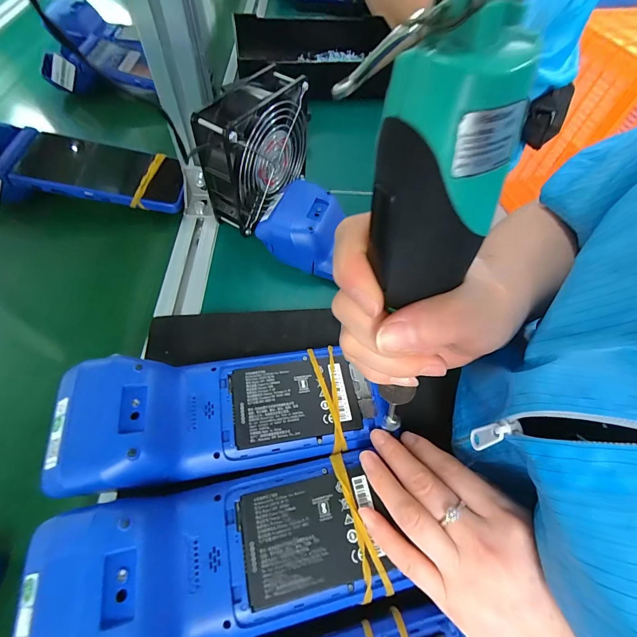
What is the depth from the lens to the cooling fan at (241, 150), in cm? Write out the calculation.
Edge pixels: (249, 76), (249, 236)
Real size across the line of sight ≈ 16.2 cm
Size in pixels = 236 - 76 = 160 px
Focal length ≈ 340 px
Distance = focal length × real size / size in pixels = 340 × 16.2 / 160 = 34.4 cm
